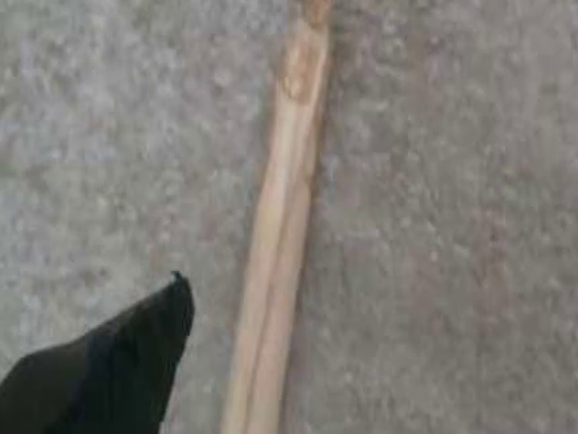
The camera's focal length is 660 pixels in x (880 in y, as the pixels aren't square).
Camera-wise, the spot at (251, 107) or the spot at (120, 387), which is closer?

spot at (120, 387)

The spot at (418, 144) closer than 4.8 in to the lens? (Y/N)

N

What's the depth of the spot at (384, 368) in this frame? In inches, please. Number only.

6.5

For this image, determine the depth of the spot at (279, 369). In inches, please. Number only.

6.6

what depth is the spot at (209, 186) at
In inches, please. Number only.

7.2

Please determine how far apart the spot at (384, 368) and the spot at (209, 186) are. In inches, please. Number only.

2.4

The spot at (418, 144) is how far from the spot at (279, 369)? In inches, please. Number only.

2.2

